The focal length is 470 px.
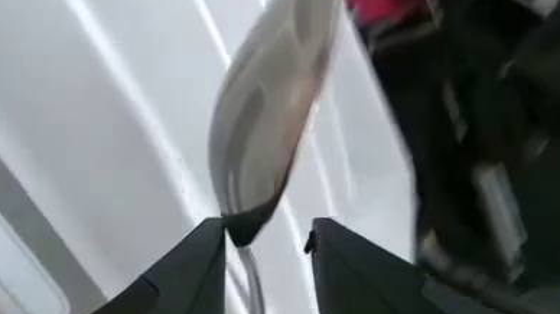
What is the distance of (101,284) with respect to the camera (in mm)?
132

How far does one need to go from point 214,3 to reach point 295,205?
114 millimetres

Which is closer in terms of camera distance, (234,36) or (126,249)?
(126,249)

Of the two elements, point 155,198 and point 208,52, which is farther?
point 208,52

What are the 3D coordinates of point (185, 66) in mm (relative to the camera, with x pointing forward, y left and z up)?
(200, 41, 39)

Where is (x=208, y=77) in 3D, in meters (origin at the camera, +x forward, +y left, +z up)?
(0.215, 0.033, 0.037)

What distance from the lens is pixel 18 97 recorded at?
0.124 m

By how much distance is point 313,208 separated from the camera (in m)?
0.275

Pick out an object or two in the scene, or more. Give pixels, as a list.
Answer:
- silver spoon (274, 82)

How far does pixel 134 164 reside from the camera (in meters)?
0.158

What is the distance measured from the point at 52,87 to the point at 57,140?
0.67 inches

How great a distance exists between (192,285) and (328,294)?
0.116 ft

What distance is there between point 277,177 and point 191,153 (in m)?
0.095

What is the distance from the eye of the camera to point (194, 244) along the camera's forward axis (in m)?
0.085

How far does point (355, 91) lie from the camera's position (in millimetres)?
326

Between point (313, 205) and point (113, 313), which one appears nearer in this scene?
point (113, 313)

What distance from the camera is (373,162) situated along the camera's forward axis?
338 mm

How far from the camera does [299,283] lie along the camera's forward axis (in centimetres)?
23.8
